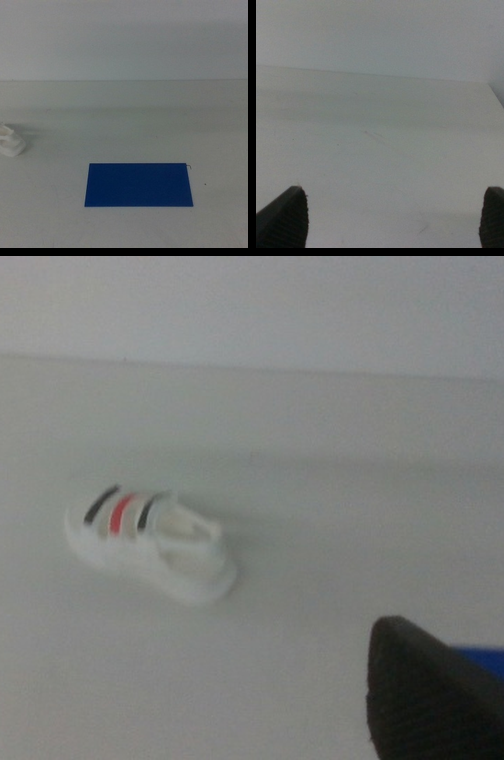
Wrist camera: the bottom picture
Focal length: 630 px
What's the distance to the shoe at <150, 542> from the camera position?
Options: 11.7 cm | 21.8 cm | 40.6 cm | 75.6 cm
40.6 cm
The shoe at <150, 542> width?
Options: 0.7 cm | 3.1 cm | 1.5 cm | 6.4 cm
6.4 cm
What is the maximum extent of the shoe at <150, 542>?
Options: 11.3 cm | 7.9 cm | 5.5 cm
11.3 cm
